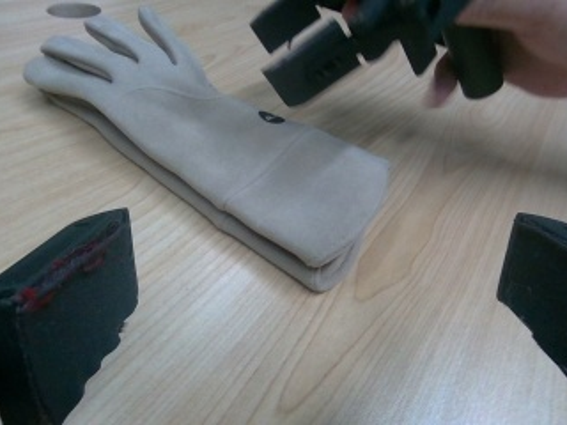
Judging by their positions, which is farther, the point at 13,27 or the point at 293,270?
the point at 13,27

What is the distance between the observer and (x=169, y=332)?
14.9 cm

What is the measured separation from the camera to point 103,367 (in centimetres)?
13.6

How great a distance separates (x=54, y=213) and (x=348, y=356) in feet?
0.499

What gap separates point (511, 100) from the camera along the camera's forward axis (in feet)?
1.161

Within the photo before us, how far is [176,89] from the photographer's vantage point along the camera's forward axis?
0.223 meters

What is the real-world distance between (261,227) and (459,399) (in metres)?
0.104

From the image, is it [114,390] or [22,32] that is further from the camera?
[22,32]

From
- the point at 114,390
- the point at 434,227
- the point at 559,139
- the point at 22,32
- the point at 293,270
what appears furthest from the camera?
the point at 22,32

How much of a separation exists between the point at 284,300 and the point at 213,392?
48 mm

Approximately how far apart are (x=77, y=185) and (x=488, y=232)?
8.88 inches

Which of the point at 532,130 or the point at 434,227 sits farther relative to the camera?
the point at 532,130

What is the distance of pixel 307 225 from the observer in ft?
0.566

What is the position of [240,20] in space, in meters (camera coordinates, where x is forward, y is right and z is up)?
(0.422, -0.048, 0.212)

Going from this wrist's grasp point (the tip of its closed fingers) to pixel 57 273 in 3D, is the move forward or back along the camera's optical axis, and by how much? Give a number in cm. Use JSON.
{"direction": "back", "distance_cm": 5.2}

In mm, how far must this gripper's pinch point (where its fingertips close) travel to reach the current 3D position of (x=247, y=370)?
63

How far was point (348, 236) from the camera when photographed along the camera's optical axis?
0.551 feet

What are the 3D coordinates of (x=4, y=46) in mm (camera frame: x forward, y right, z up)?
(310, -227, 135)

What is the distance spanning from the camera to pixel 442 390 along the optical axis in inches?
5.72

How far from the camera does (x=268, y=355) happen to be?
147mm

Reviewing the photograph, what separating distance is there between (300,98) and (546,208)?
0.173 m

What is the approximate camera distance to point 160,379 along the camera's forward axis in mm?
135

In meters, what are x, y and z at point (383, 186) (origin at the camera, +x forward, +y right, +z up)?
(0.184, 0.048, 0.012)

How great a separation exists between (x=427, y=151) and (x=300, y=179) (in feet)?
0.421

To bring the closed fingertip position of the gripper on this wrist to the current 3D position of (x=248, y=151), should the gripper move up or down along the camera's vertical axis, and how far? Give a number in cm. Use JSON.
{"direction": "up", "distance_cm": 3.9}

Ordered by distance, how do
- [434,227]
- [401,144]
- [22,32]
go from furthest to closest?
[22,32] → [401,144] → [434,227]

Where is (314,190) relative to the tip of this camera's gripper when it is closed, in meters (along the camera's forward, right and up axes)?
(0.069, 0.006, 0.018)
